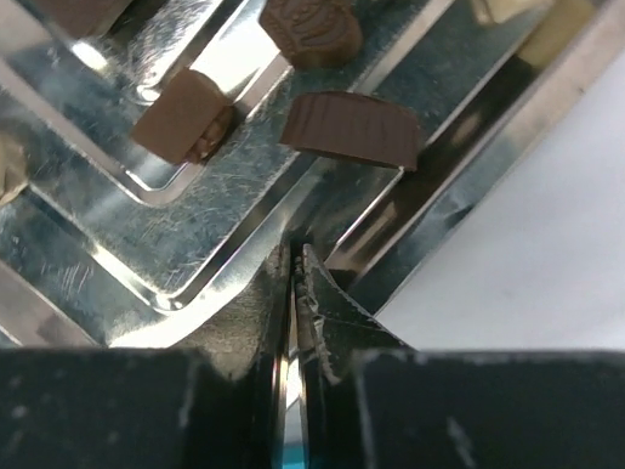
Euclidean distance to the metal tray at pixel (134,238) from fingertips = 48 millimeters
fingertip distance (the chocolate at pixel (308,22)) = 63 millimeters
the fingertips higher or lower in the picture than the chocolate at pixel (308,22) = lower
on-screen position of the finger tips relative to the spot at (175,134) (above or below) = below
